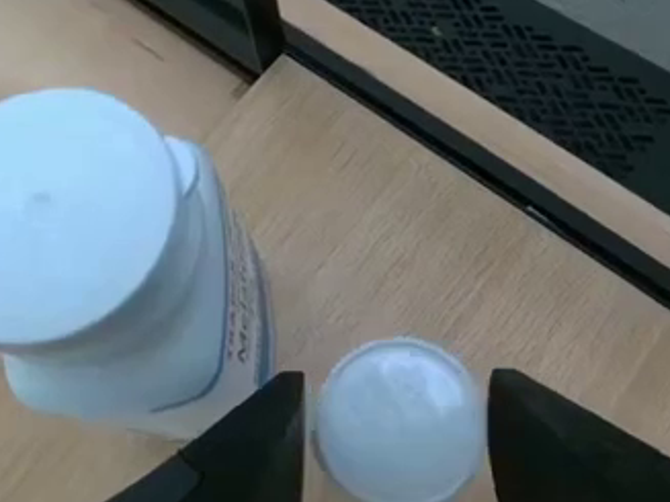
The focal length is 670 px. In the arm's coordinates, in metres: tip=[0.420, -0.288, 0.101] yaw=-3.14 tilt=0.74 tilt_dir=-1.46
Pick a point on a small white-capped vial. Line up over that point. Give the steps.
Small white-capped vial: pixel (398, 423)
Where the gripper would land: (402, 398)
Offset right in the image: about -0.001 m
Offset up in the image: about -0.006 m
Image right, in the arm's axes = (cos(yaw), sin(yaw)) = (cos(-3.14), sin(-3.14)) = (-1.000, -0.002)
Image up, in the arm's axes = (-sin(yaw), cos(yaw)) = (0.002, -1.000)
Move = offset right * image right + offset up * image up = -0.001 * (-1.000, -0.002) + (-0.006) * (0.002, -1.000) = (0.001, 0.006) m
Target = tip + move = (0.420, -0.288) + (0.001, 0.006) = (0.421, -0.282) m
Length of the move = sqrt(0.001^2 + 0.006^2) = 0.006 m
Lined up before the move (within 0.02 m)? 0.006 < 0.02, so yes
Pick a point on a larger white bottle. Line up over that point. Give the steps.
Larger white bottle: pixel (93, 251)
Where the gripper would land: (402, 398)
Offset right in the image: about -0.041 m
Offset up in the image: about 0.014 m
Image right, in the arm's axes = (cos(yaw), sin(yaw)) = (cos(-3.14), sin(-3.14)) = (-1.000, -0.002)
Image up, in the arm's axes = (-sin(yaw), cos(yaw)) = (0.002, -1.000)
Move = offset right * image right + offset up * image up = -0.041 * (-1.000, -0.002) + 0.014 * (0.002, -1.000) = (0.041, -0.014) m
Target = tip + move = (0.420, -0.288) + (0.041, -0.014) = (0.461, -0.302) m
Length of the move = sqrt(0.041^2 + (-0.014)^2) = 0.043 m
Lined up before the move (within 0.02 m)? 0.043 >= 0.02, so no
